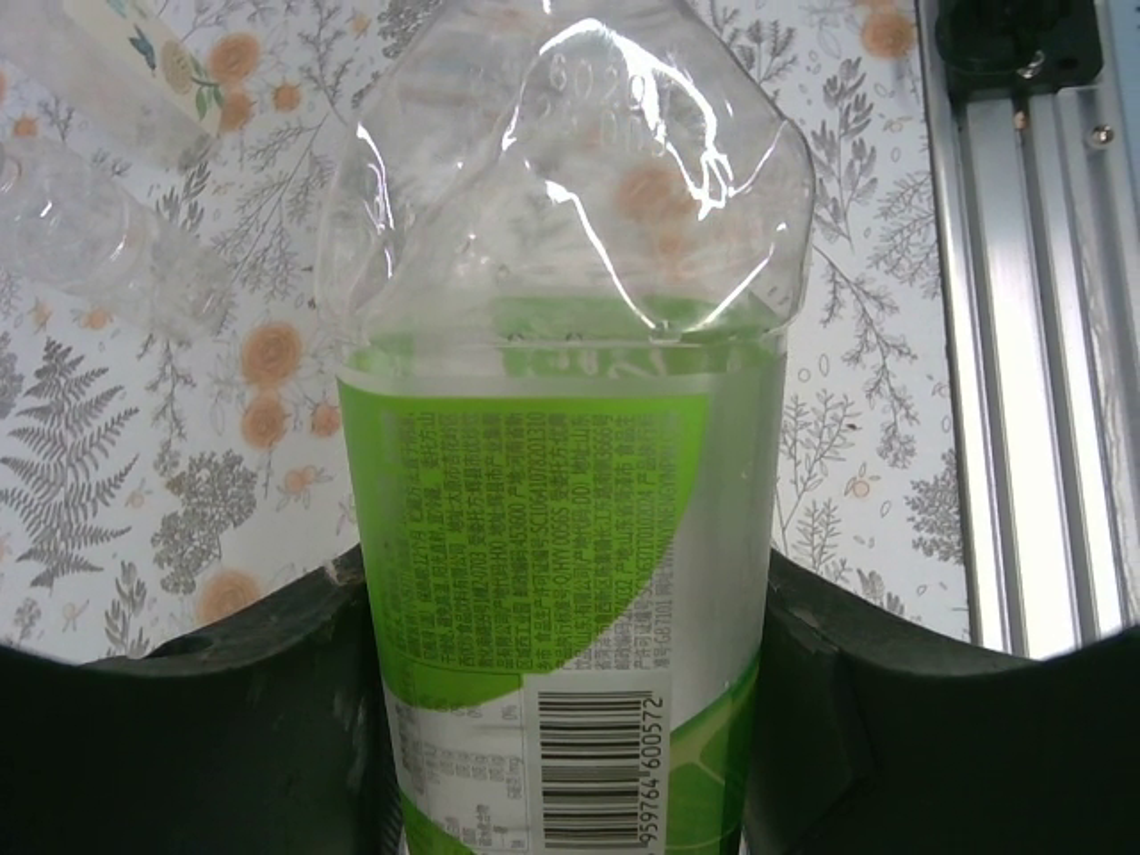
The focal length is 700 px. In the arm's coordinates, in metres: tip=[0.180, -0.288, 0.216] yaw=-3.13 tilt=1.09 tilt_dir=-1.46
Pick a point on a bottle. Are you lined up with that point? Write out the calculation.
Bottle: at (77, 236)
Going straight down, the gripper lands at: (569, 516)
Gap right in the picture: about -0.262 m
Gap up in the picture: about 0.147 m
Picture right, in the arm's axes = (cos(yaw), sin(yaw)) = (cos(-3.13), sin(-3.13)) = (-1.000, -0.012)
Picture up, in the arm's axes = (-sin(yaw), cos(yaw)) = (0.012, -1.000)
Move = gap right * picture right + gap up * picture up = -0.262 * (-1.000, -0.012) + 0.147 * (0.012, -1.000) = (0.264, -0.144) m
Goal = tip + move = (0.180, -0.288) + (0.264, -0.144) = (0.444, -0.432) m
Length of the move = sqrt(0.264^2 + (-0.144)^2) = 0.301 m
Lined up (within 0.02 m)? 0.301 >= 0.02, so no
